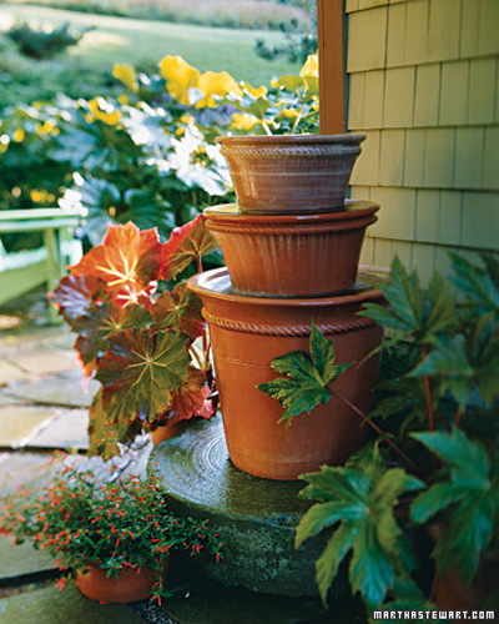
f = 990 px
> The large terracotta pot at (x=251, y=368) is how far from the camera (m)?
roughly 1.98 m
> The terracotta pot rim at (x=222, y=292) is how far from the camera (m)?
roughly 1.99 m
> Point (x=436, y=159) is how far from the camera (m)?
roughly 2.10 m
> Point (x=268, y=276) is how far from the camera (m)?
roughly 1.96 m
